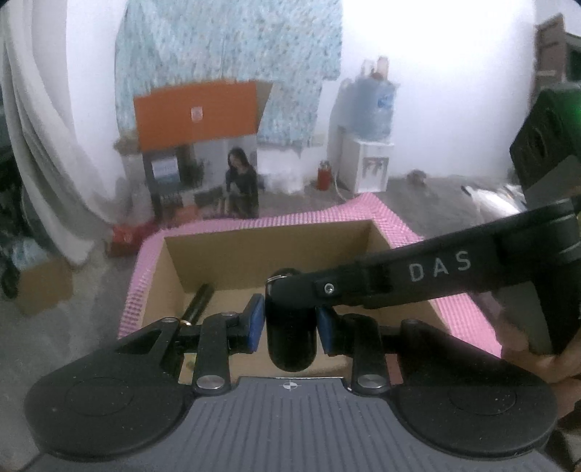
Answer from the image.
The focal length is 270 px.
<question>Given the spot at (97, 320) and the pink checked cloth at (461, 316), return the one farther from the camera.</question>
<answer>The spot at (97, 320)</answer>
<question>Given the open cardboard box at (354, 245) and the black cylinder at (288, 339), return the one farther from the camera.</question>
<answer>The open cardboard box</answer>
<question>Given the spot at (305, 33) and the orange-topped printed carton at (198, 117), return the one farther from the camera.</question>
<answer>The spot at (305, 33)</answer>
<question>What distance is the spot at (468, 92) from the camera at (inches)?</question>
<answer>Approx. 63 inches</answer>
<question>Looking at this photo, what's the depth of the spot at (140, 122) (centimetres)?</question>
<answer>Approx. 74 centimetres</answer>
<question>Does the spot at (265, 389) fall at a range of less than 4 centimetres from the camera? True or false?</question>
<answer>False</answer>
